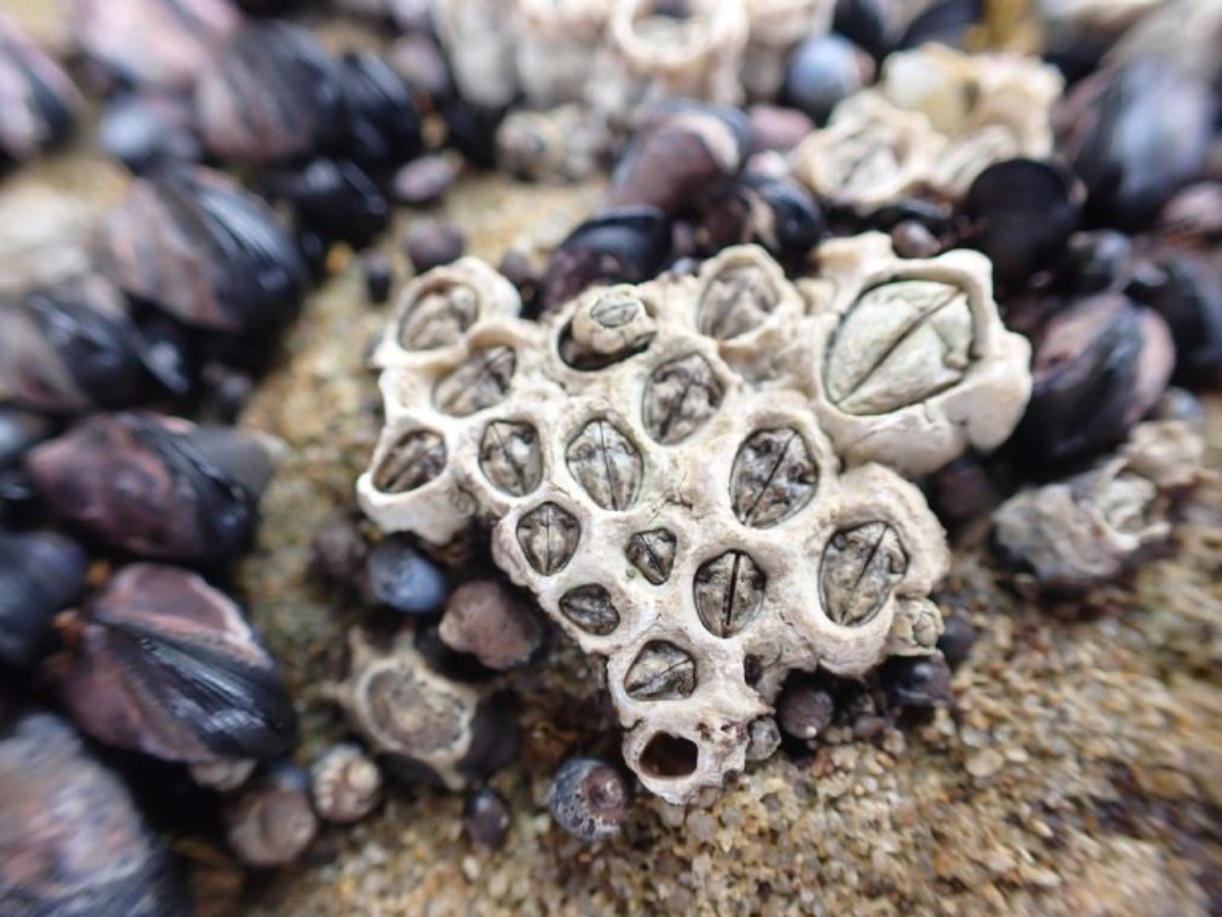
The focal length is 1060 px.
Measured from the camera, the blue-black mussel at column 156, row 484 is 7 cm away.
Point column 247, row 339 sits 8 cm from the camera.
From the viewpoint of this photo, point column 1093, row 600 is 7 cm away.
Point column 562, row 473 has a depth from the camera of 6 cm.
Measured from the camera, point column 398, row 376 is 7 cm away.
The blue-black mussel at column 156, row 484 and point column 1093, row 600 sit about 6 cm from each other.
